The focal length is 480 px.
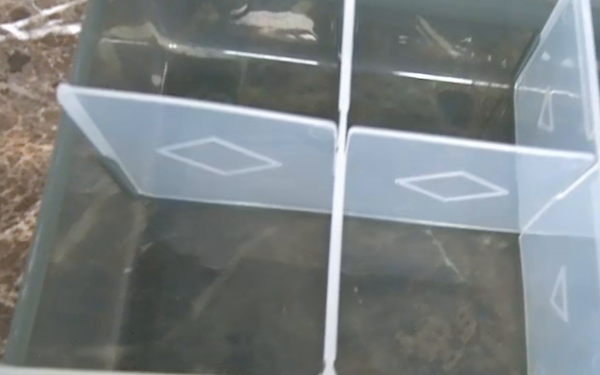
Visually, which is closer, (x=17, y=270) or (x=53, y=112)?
(x=17, y=270)

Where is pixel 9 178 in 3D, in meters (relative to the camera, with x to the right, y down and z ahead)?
(-0.101, 0.000, 0.196)

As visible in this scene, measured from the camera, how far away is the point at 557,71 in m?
0.16

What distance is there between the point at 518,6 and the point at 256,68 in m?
0.10

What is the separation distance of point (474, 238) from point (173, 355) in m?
0.11

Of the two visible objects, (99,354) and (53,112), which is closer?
(99,354)

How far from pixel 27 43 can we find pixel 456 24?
0.17 metres

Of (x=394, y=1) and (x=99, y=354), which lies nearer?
(x=99, y=354)

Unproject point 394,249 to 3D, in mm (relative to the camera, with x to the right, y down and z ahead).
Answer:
(35, 22, 176)

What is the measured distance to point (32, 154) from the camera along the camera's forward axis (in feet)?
0.66

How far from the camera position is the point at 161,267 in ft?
0.58

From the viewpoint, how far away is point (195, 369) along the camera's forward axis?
0.527 feet

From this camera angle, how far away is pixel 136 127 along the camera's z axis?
15.2cm

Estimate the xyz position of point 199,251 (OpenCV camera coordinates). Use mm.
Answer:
(-34, 22, 178)

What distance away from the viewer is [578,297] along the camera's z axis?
0.404 ft

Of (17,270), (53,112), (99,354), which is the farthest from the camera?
(53,112)

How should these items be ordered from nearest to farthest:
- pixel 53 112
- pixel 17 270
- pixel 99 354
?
pixel 99 354 → pixel 17 270 → pixel 53 112

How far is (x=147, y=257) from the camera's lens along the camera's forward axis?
0.584ft

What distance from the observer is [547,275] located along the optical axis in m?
0.14

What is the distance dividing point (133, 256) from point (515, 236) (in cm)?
13.8

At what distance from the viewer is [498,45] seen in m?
0.20

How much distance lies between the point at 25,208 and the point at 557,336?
0.18m

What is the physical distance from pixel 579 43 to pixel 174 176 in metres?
0.14
